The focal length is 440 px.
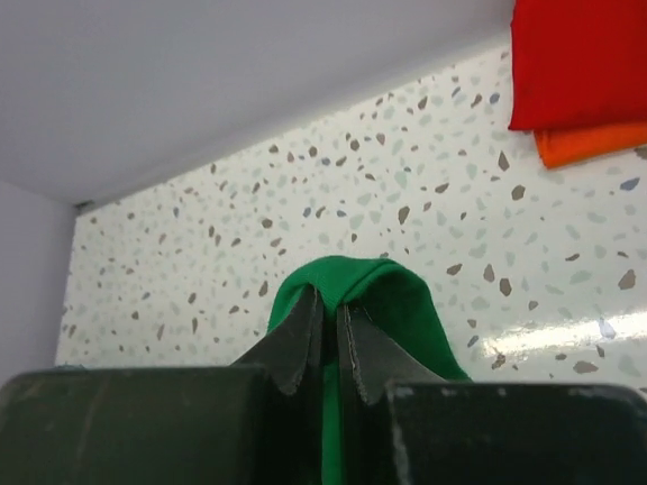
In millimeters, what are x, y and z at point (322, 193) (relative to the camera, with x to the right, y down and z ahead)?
(-1, -71, 642)

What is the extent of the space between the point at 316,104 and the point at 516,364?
0.47 metres

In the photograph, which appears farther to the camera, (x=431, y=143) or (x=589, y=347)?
(x=431, y=143)

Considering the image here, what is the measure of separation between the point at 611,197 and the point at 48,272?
974mm

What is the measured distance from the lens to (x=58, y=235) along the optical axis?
0.94 meters

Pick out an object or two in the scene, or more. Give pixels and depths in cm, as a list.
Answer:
- folded red t-shirt [595,43]: 45.3 cm

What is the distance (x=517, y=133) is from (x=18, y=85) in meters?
0.69

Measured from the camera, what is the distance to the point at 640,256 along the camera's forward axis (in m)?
0.43

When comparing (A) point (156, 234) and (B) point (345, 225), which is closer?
(B) point (345, 225)

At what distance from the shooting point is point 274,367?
8.0 centimetres

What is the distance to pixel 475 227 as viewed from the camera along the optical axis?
518 millimetres

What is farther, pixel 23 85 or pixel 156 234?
pixel 156 234

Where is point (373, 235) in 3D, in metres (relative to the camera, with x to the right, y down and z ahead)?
(0.066, -0.010, 0.582)

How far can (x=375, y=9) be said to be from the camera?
549mm

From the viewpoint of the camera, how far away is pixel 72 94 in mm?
657

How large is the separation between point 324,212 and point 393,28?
263 mm

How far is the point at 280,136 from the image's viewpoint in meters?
0.72

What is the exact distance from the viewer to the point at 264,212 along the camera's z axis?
68.5 cm
